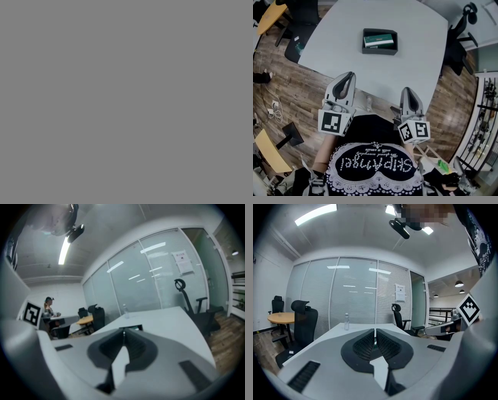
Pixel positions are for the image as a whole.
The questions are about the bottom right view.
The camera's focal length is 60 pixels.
Input: Give me the range from the camera to the point at (385, 295).
Output: approx. 1.42 m
Input: What's farther from the viewpoint: the point at (411, 316) or the point at (344, 280)?
Output: the point at (411, 316)
Input: depth of the point at (323, 274)
Output: approx. 1.13 m
Input: From the point at (411, 316), how far is the point at (323, 274)?
Output: approx. 2.71 m
Input: Give me the depth of the point at (405, 282).
Output: approx. 1.59 m
